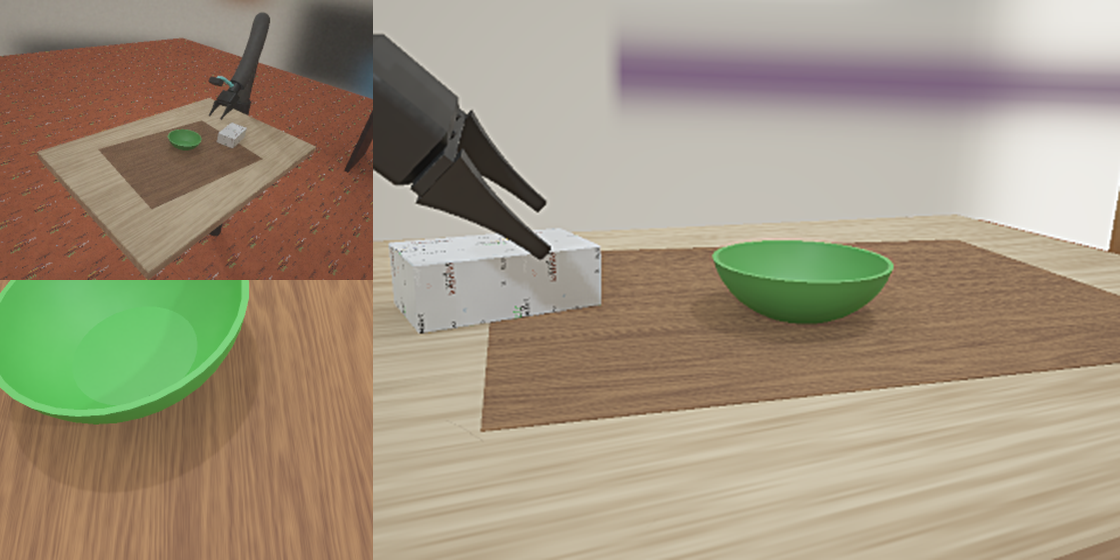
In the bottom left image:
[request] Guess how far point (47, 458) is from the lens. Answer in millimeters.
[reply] 234 mm.
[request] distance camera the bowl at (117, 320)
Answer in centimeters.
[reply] 26.9 cm.
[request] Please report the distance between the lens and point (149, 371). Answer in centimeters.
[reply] 24.5 cm.
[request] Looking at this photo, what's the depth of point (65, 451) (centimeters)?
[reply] 23.4 cm.
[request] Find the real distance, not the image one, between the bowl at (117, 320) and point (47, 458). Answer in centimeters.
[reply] 8.2 cm.
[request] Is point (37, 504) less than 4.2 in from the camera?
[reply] Nope.
